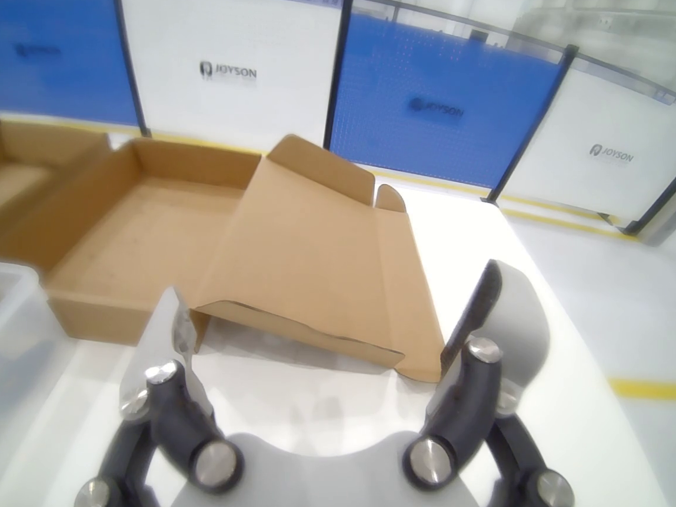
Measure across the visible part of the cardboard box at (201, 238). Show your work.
True size ~ 48.3 cm
Opposite edges: (26, 216), (420, 266)
Size in pixels = sqrt((420 - 26)**2 + (266 - 216)**2) = 397 px
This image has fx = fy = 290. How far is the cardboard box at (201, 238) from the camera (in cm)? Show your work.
Depth = focal length * true size / size in pixels = 290 * 48.3 / 397 = 35.3 cm
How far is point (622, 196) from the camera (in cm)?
234.8
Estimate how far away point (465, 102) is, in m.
1.953
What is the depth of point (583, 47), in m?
1.693
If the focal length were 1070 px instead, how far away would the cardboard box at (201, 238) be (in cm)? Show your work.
Depth = focal length * true size / size in pixels = 1070 * 48.3 / 397 = 130.2 cm
